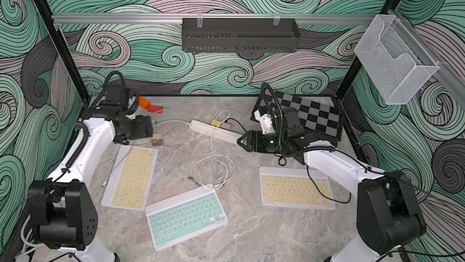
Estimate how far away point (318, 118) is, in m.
1.108
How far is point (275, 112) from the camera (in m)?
0.744
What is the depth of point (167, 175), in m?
0.984
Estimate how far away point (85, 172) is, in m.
0.496
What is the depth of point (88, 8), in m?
0.958
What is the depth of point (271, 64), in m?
1.159
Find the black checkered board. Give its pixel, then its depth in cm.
(321, 117), 110.8 cm
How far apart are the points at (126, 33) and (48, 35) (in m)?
0.284
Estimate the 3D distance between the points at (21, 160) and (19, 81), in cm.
24.7
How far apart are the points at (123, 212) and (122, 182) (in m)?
0.105
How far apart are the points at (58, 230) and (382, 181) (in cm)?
59.1
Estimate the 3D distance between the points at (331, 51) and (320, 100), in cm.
23.2
